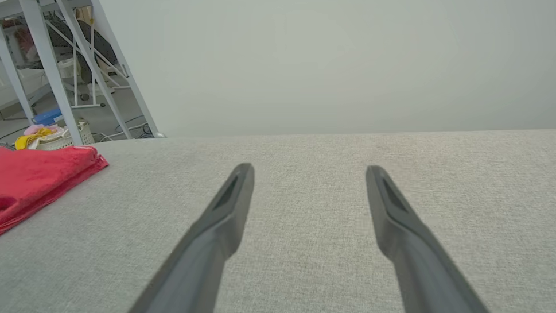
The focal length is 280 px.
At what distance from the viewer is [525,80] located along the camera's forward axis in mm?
483

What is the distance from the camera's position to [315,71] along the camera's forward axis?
614mm

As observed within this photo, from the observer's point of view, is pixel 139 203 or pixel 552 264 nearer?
pixel 552 264

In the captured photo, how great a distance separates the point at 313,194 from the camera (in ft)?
1.01

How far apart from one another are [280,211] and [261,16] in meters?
0.46

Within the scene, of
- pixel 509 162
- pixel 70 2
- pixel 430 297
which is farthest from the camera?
pixel 70 2

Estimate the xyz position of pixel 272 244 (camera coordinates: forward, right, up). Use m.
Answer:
(0.263, -0.005, -0.081)

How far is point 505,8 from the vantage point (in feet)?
1.43

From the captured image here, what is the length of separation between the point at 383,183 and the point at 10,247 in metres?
0.45

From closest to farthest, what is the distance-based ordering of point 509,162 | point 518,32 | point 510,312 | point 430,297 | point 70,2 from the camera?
1. point 430,297
2. point 510,312
3. point 509,162
4. point 518,32
5. point 70,2

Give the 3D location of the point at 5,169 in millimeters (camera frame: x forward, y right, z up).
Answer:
(393, -368, -17)

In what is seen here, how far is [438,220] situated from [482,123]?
0.43 m

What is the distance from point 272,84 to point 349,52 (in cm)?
19.5

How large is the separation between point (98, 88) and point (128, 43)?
1.96m

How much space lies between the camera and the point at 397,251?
0.252 feet

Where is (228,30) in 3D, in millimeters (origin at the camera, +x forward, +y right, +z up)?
(630, -111, 283)

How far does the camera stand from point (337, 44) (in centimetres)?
56.7

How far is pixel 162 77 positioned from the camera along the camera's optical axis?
77.1 centimetres

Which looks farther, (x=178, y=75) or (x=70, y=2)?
(x=70, y=2)

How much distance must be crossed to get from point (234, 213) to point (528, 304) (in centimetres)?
22.0

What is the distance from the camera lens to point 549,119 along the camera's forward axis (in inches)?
19.86

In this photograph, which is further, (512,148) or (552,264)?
(512,148)

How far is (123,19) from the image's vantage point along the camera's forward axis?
0.71 metres
